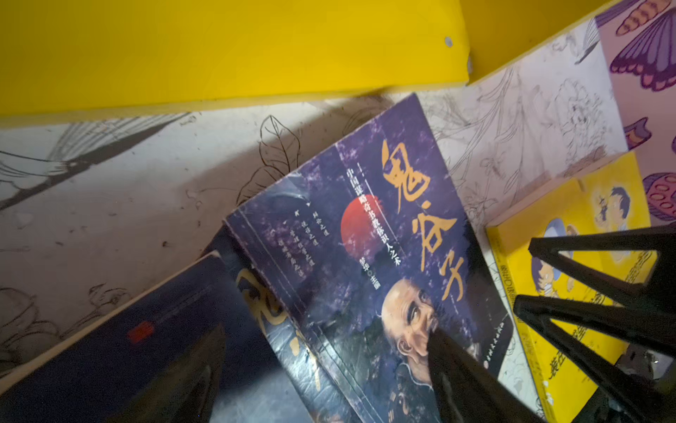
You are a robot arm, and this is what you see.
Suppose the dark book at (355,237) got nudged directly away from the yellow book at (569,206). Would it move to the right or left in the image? left
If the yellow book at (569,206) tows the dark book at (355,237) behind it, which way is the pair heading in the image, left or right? right
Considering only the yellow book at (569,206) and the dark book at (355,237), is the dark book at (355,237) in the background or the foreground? the foreground
